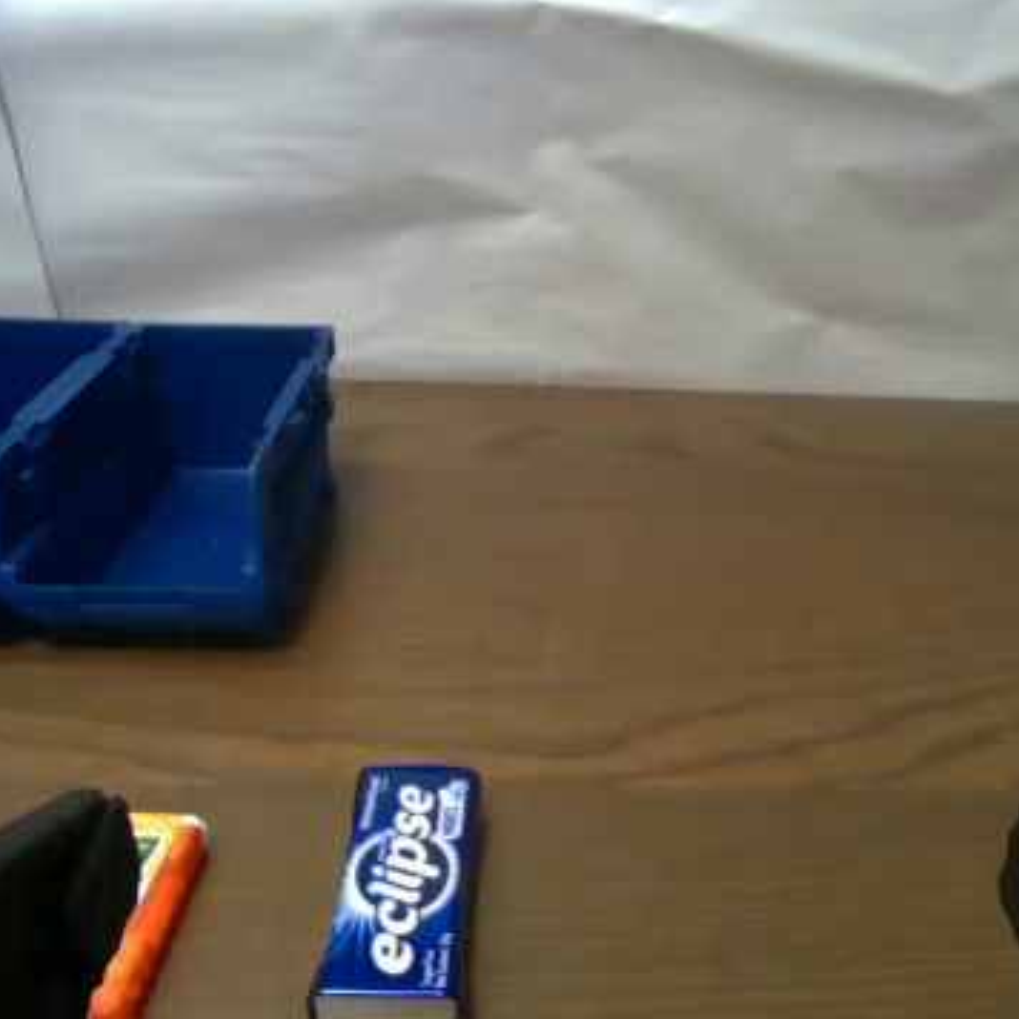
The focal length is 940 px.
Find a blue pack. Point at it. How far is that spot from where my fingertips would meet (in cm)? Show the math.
Where the fingertips would meet: pixel (581, 800), depth ≈ 9.9 cm
Blue pack: pixel (390, 974), depth ≈ 23.4 cm
Ahead = object depth - fingertip depth = 23.4 - 9.9 = 13.5 cm
Right of the fingertips ≈ -4.7 cm
Down from the fingertips ≈ 8.5 cm
Distance = √(ahead² + right² + down²) = √(13.5² + (-4.7)² + 8.5²) = 16.6 cm
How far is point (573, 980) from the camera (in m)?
0.260
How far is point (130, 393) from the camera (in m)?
0.432
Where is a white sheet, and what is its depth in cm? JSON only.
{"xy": [1014, 193], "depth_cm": 55.7}
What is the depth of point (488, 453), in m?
0.531
